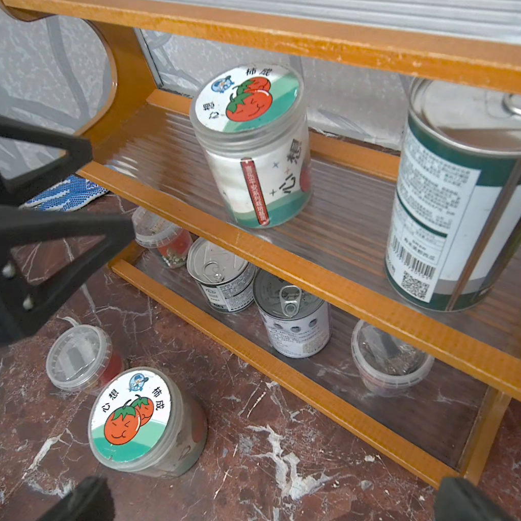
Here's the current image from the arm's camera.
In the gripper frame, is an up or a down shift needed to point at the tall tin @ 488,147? Up
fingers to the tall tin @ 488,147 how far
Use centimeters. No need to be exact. About 14 cm
